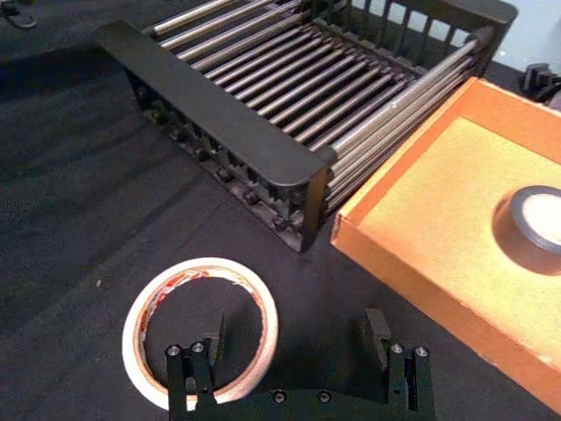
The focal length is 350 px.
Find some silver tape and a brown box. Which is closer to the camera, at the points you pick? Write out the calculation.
Silver tape: at (536, 228), depth: about 22.6 cm
Brown box: at (439, 197), depth: about 27.3 cm
Compare the depths: 22.6 < 27.3
Answer: silver tape
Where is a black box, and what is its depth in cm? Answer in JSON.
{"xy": [219, 124], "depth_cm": 19.7}
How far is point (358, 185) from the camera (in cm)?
26.2
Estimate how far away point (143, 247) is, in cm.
25.1
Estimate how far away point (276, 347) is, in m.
0.210
